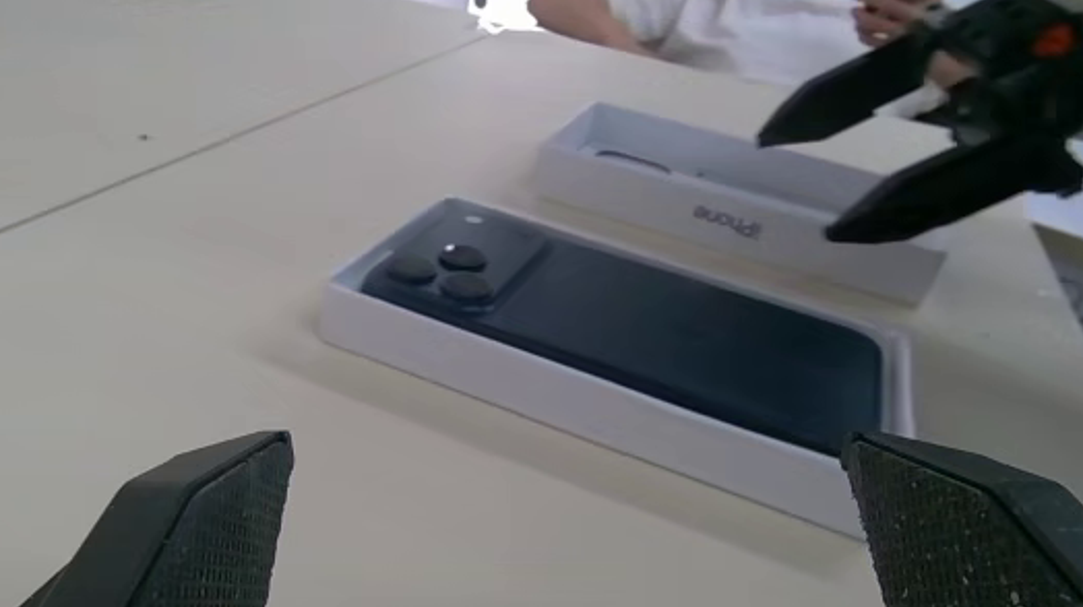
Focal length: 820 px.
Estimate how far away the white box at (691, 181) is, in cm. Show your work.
Real size ≈ 18.1 cm
Endpoints: (547, 140), (945, 254)
Size in the image = √((945 − 547)² + (254 − 140)²) = 414 px
Distance = focal length × real size ÷ size in the image = 820 × 18.1 ÷ 414 = 35.9 cm
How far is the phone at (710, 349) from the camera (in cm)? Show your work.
Real size ≈ 15.3 cm
Endpoints: (397, 247), (884, 406)
Size in the image = √((884 − 397)² + (406 − 247)²) = 512 px
Distance = focal length × real size ÷ size in the image = 820 × 15.3 ÷ 512 = 24.5 cm
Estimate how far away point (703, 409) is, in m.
0.22
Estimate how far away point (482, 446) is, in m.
0.22
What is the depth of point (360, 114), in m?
0.45
